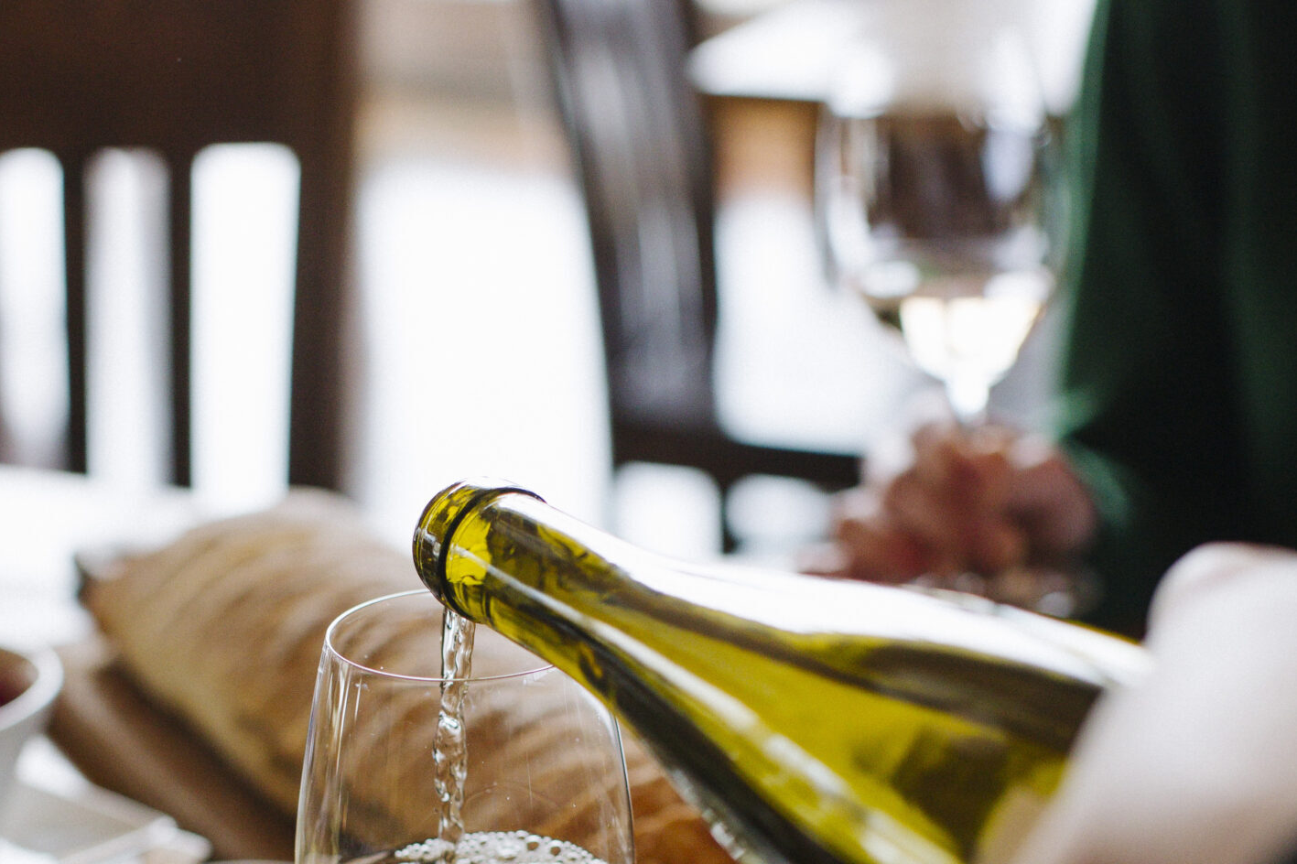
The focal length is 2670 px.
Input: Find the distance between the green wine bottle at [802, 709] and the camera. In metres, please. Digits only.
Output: 0.623
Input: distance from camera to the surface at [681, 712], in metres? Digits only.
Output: 0.648
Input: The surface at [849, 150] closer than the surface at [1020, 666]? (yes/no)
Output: no
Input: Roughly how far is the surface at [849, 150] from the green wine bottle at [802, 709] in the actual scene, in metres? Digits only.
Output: 0.532
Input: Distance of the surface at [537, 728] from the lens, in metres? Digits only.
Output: 0.630
